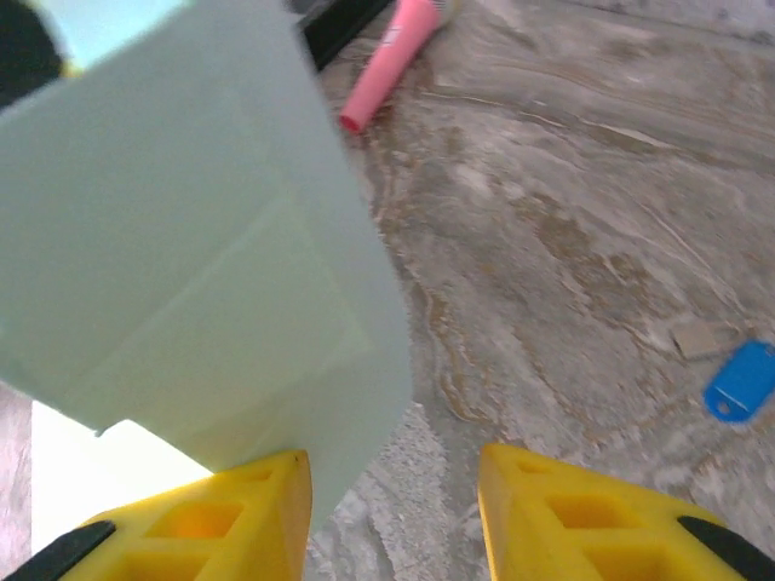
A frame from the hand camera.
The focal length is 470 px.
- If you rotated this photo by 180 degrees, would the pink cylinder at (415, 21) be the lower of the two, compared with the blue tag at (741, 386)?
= yes
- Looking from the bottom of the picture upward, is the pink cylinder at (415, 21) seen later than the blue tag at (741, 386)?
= yes
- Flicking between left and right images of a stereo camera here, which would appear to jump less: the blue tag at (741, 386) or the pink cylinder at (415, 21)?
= the pink cylinder
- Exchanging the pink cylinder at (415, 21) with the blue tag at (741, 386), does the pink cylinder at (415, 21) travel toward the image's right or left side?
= right
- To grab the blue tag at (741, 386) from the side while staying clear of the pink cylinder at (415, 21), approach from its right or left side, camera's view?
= right
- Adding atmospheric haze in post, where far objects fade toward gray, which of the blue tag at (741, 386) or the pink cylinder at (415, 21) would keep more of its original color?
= the blue tag
